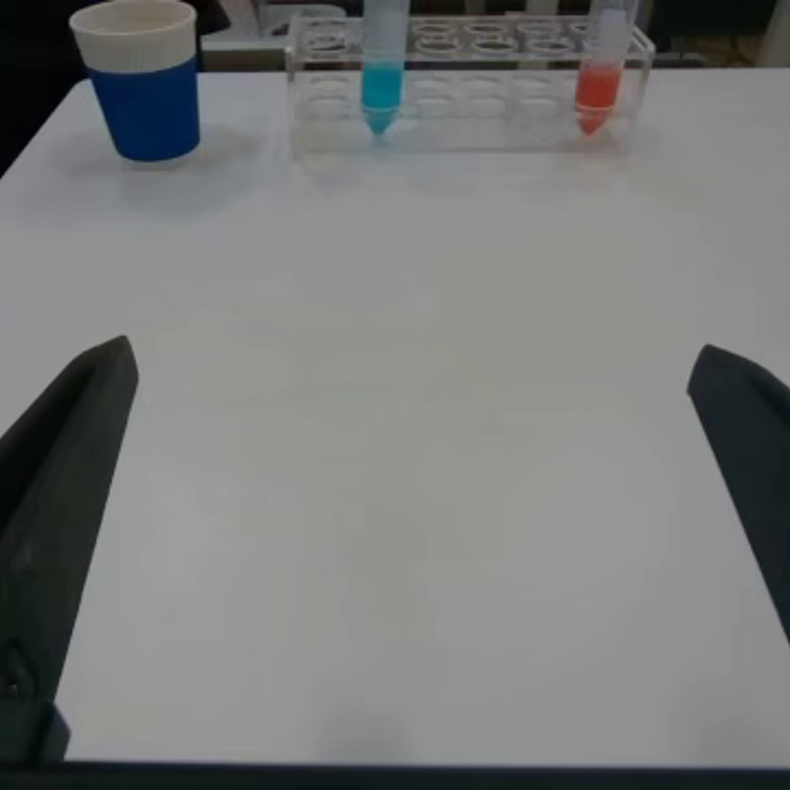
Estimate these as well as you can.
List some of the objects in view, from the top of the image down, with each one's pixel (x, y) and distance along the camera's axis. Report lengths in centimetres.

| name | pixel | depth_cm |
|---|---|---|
| tube with red liquid | [606, 44] | 45.6 |
| blue and white cup | [139, 55] | 42.6 |
| tube with blue liquid | [393, 62] | 46.1 |
| clear test tube rack | [501, 82] | 57.5 |

